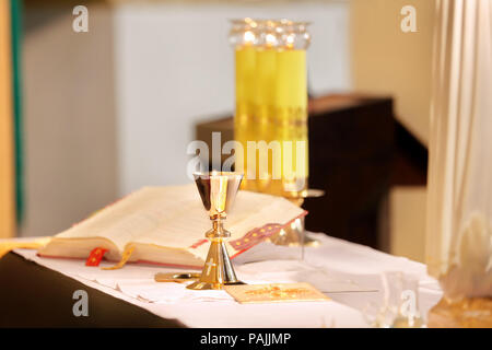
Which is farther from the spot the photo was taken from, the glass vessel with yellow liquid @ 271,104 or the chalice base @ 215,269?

The glass vessel with yellow liquid sits farther back.

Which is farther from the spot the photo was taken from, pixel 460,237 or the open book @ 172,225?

The open book @ 172,225 sits farther back.

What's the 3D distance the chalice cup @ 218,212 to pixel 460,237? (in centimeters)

It's about 37.0 cm.

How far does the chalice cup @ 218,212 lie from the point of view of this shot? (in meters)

Close to 2.074 m.

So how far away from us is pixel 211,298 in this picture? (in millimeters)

2006 mm.

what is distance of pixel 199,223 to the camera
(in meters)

It's about 2.294 m away.

